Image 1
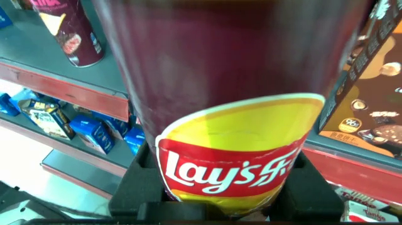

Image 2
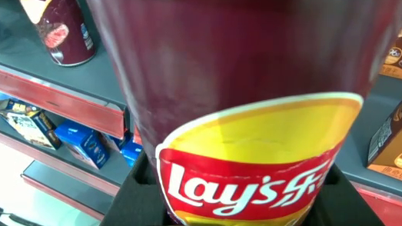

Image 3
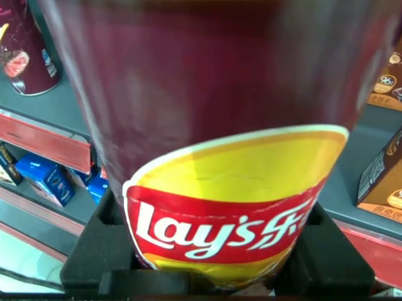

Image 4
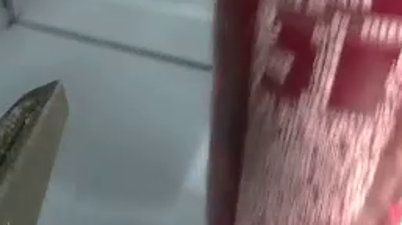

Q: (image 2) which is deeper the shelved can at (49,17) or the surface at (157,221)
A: the shelved can at (49,17)
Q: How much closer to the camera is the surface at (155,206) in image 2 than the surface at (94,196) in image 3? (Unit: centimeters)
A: 52cm
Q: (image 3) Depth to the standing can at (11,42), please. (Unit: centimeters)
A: 30cm
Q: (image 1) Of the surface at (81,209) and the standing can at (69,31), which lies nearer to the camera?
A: the standing can at (69,31)
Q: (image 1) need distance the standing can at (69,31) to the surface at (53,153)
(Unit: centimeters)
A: 112cm
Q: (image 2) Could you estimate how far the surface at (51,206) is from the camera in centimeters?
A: 117cm
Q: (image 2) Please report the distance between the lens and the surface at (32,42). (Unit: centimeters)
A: 43cm
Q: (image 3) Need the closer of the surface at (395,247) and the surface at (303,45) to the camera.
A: the surface at (303,45)
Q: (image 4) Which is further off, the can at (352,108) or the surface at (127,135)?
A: the surface at (127,135)
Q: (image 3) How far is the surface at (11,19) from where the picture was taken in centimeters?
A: 29cm
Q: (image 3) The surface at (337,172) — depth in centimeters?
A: 27cm
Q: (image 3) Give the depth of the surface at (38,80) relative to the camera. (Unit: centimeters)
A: 35cm
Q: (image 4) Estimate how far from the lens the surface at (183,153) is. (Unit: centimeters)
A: 27cm
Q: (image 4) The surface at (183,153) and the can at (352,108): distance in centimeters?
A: 17cm
